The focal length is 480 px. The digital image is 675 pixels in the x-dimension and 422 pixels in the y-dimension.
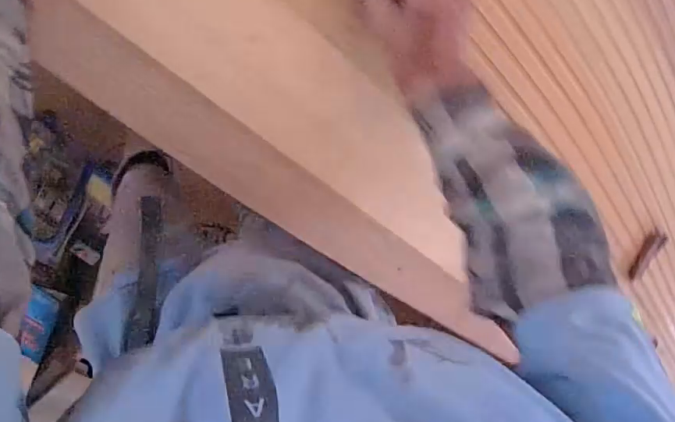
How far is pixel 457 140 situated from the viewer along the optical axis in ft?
1.17

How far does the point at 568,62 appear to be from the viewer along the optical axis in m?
0.46

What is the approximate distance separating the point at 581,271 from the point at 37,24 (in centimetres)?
48.7

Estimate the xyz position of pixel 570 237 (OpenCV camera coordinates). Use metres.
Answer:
(0.182, 0.024, 0.344)

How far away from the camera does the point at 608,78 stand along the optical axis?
19.08 inches

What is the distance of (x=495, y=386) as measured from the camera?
0.26 meters

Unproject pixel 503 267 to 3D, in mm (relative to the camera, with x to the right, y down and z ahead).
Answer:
(129, 46, 356)

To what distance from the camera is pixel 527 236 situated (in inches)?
13.69

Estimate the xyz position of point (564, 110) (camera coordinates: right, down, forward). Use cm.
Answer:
(26.0, -10.7, 49.4)

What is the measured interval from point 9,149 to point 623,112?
632 mm

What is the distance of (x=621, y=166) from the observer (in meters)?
0.57

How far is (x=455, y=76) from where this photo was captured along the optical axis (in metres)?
0.36

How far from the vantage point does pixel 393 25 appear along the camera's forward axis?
1.152 feet

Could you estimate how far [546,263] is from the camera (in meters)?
0.34
